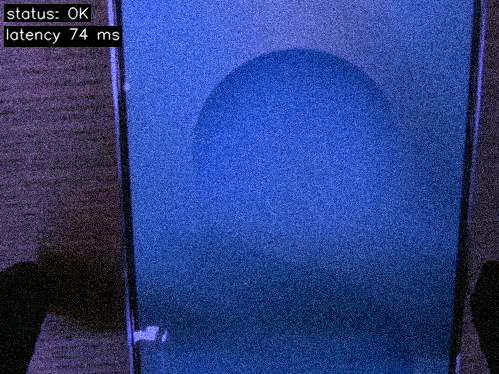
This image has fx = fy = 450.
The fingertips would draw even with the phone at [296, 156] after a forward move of 0.008 m.
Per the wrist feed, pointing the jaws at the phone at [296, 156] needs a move up.
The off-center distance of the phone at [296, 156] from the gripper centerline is 0.008 m right.
